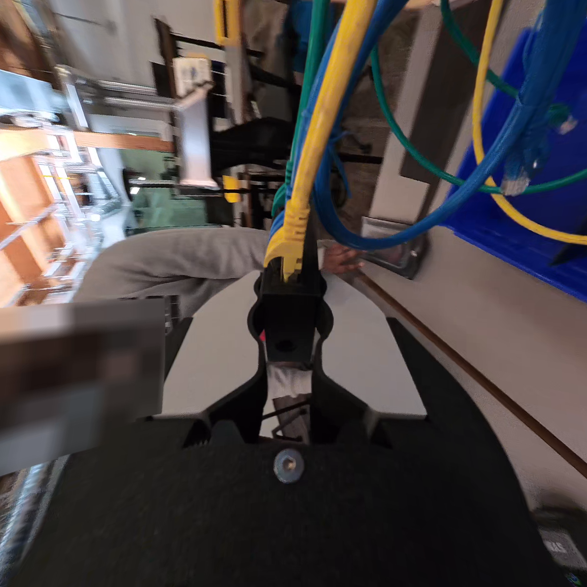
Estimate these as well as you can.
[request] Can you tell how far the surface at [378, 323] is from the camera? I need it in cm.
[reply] 9.1
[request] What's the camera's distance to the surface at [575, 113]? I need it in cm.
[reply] 30.0
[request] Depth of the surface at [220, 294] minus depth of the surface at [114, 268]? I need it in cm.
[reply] -47.1
